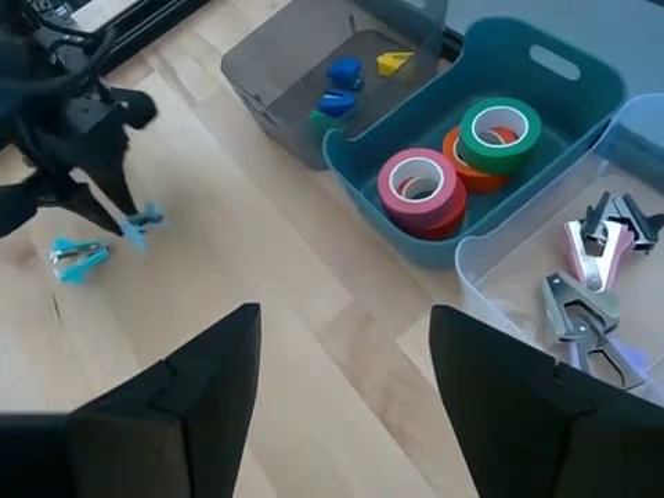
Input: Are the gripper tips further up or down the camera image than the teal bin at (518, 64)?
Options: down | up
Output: down
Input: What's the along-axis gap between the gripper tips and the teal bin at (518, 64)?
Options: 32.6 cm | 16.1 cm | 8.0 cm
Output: 32.6 cm
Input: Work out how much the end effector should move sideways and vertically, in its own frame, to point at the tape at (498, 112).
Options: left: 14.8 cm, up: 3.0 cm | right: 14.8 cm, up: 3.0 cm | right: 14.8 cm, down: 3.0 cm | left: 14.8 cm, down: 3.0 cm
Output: right: 14.8 cm, up: 3.0 cm
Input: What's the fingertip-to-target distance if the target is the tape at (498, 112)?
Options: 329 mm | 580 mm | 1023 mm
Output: 329 mm
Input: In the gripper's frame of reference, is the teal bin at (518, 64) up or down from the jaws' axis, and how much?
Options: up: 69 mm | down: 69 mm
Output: up: 69 mm
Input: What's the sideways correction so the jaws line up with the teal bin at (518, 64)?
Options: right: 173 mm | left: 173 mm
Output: right: 173 mm
